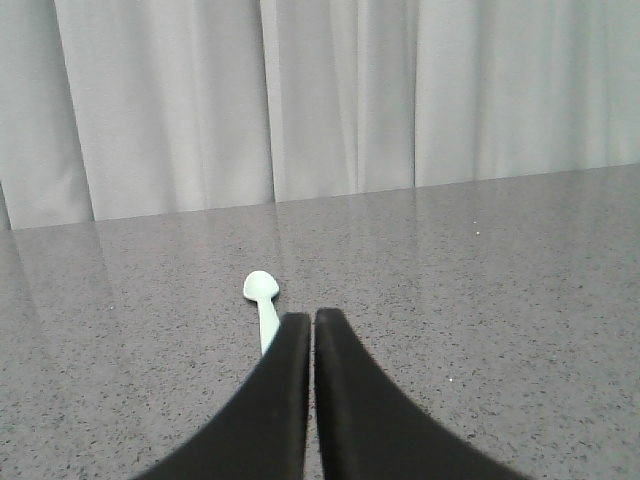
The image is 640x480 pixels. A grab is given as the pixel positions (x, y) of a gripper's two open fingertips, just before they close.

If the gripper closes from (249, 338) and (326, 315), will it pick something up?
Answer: No

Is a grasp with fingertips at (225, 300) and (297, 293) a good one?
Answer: Yes

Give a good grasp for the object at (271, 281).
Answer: [[236, 310], [288, 305]]

